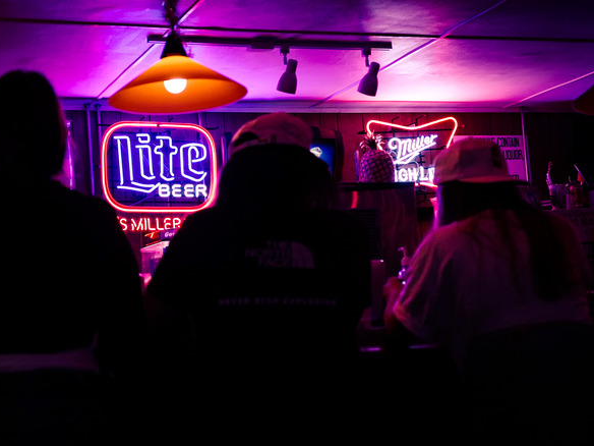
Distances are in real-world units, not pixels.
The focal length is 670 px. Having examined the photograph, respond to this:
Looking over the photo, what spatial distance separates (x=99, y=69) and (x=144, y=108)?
9.70 ft

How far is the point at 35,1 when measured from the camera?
4.25 m

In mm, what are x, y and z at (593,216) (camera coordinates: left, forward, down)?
(-2211, 5133, -50)

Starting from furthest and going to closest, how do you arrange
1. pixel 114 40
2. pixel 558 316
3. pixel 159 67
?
pixel 114 40 > pixel 159 67 > pixel 558 316

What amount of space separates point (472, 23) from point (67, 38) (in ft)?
10.1

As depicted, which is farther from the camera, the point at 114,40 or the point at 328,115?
the point at 328,115

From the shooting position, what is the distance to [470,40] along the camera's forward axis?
18.6 feet

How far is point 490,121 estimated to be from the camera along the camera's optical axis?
350 inches

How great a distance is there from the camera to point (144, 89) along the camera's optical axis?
10.7 feet

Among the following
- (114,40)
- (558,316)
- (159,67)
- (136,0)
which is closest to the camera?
(558,316)

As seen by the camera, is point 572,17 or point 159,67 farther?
point 572,17

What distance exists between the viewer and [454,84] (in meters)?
7.33

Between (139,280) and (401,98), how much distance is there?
6.62m

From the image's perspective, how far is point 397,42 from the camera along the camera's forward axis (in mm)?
5604

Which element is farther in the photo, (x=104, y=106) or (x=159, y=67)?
(x=104, y=106)

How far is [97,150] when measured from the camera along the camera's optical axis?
23.5 feet

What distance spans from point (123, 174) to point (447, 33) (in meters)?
3.49

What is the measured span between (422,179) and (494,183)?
598 centimetres

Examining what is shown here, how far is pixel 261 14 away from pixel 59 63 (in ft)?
6.42

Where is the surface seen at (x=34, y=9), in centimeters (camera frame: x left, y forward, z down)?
(175, 440, -142)

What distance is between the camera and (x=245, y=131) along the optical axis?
1981 millimetres

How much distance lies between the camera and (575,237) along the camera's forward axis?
231 centimetres

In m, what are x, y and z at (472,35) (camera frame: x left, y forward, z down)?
(-1.43, 5.56, -1.53)
